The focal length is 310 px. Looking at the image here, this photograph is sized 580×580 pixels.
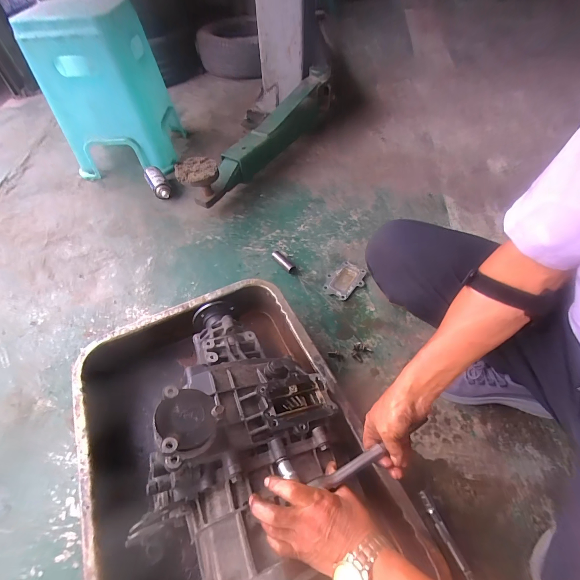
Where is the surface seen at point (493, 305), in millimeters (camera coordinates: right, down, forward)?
(234, 18, 353)

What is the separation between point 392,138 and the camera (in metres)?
1.285

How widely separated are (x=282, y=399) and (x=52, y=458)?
1.559 feet

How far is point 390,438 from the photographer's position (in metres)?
0.405

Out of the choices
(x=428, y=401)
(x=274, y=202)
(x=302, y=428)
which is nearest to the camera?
(x=428, y=401)

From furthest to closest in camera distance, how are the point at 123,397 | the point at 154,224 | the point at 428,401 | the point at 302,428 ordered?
the point at 154,224 > the point at 123,397 > the point at 302,428 > the point at 428,401

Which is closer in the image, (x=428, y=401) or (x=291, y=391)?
(x=428, y=401)

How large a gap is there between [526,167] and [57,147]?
5.985ft

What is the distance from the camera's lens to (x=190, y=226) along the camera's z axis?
0.965 m

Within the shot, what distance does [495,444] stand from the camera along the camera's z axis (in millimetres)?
579

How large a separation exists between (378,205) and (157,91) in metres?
0.867

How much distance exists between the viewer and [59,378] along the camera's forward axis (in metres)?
0.680

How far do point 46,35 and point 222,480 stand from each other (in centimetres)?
115.2

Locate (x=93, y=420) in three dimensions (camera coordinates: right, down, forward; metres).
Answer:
(-0.345, 0.230, 0.534)

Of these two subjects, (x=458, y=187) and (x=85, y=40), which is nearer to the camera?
(x=85, y=40)

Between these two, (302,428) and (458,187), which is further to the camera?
(458,187)

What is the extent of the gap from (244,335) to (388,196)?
70.6 cm

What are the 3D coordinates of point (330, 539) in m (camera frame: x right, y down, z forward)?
(0.044, 0.274, 0.334)

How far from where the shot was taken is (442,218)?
99.8cm

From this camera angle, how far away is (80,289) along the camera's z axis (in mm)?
828

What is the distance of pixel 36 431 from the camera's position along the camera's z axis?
605 millimetres

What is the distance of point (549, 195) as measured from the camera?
282 mm

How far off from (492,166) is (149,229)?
1.222 meters
